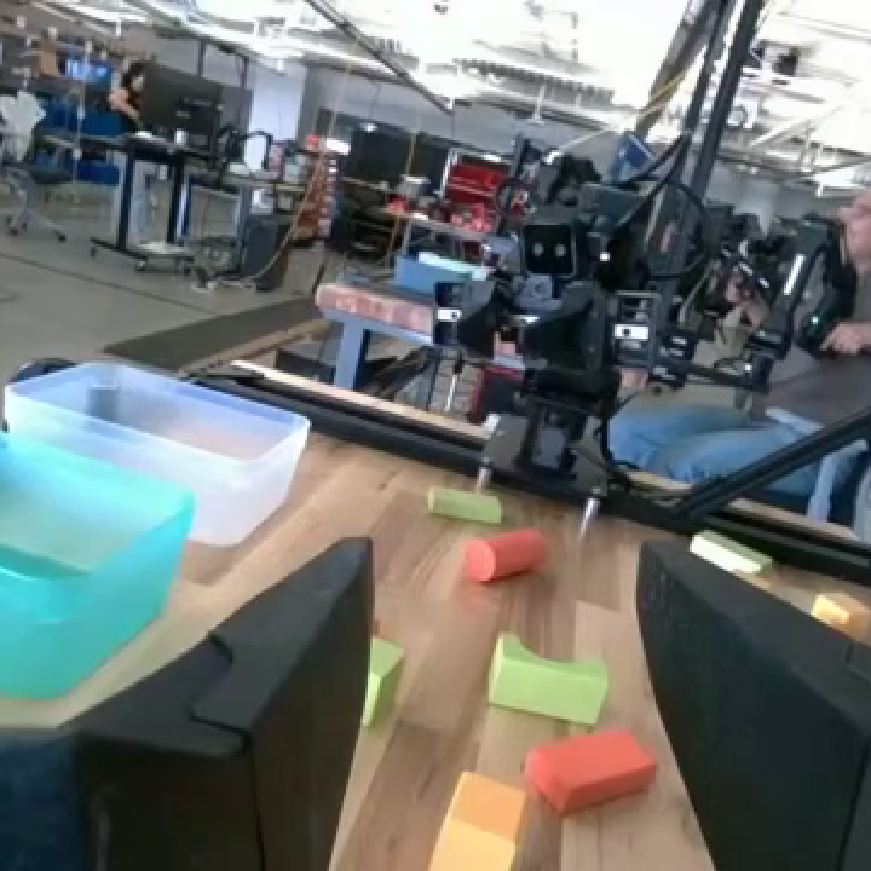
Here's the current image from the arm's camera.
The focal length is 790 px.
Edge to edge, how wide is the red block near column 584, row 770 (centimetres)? Probably around 3.0 cm.
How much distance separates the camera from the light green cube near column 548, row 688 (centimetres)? The camera is 42.4 cm from the light green cube near column 548, row 688.
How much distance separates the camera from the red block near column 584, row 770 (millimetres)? 370 mm.
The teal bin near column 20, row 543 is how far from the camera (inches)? Around 18.2 in.
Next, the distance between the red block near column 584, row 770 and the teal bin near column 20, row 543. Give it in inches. Estimated: 13.6 in.
